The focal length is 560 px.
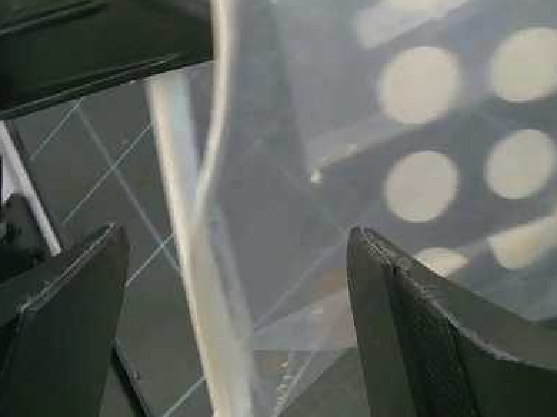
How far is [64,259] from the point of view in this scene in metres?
0.11

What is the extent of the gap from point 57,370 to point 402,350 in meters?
0.06

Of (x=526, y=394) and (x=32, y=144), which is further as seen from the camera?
(x=32, y=144)

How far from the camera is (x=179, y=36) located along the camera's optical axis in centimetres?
15.8

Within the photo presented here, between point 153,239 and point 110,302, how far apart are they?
308 mm

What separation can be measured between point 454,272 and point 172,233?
0.711 feet

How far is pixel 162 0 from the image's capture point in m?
0.15

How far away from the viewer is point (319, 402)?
0.33m

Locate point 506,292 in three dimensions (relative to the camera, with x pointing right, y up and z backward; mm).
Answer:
(116, -42, -295)

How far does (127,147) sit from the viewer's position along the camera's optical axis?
1.576 ft

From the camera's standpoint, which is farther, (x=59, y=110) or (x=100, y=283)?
(x=59, y=110)

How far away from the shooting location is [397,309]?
0.11m

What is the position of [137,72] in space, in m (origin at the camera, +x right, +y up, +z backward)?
(-0.042, 0.041, -0.162)

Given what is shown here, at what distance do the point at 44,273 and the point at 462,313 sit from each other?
7.4 cm

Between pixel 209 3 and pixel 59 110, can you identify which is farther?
pixel 59 110

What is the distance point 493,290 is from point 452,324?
228 mm

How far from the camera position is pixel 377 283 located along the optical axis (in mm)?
120

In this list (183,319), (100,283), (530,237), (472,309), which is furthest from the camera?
(183,319)

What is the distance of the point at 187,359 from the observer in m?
0.38

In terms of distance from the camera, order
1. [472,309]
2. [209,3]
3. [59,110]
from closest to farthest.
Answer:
[472,309]
[209,3]
[59,110]

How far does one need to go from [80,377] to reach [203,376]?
27.6 cm

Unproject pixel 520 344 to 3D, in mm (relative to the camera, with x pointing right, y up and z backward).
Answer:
(32, -18, -78)

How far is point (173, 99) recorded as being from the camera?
0.17m
